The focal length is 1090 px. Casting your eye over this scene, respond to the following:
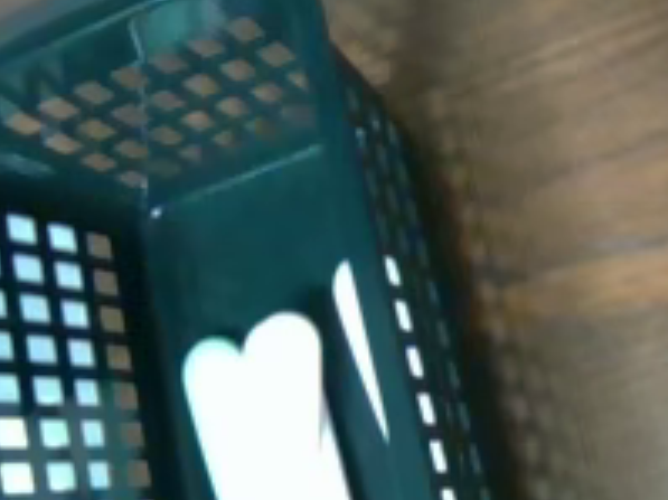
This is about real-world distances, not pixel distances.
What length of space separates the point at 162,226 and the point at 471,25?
0.119 meters

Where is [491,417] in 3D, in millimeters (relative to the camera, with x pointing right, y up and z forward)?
(47, -49, 314)

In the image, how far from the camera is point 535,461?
0.306 meters

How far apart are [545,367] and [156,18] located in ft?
0.456

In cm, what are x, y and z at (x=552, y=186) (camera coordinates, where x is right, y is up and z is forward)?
(6.5, 1.9, 31.9)

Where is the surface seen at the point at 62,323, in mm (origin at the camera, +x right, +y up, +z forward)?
(-75, -22, 336)

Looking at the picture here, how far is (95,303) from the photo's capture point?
13.81 inches

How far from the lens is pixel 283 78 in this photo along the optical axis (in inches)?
12.47

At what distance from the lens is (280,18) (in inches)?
11.36

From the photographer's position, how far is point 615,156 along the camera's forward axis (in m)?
0.311

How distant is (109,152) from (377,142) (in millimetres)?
87

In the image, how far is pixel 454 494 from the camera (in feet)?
0.885

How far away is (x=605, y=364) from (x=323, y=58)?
4.50 inches

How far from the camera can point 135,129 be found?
1.096 ft

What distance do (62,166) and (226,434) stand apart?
3.59 inches

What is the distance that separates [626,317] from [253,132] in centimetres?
12.5

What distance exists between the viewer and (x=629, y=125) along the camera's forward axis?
31.1 cm

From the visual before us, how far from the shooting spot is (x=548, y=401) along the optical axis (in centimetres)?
30.7
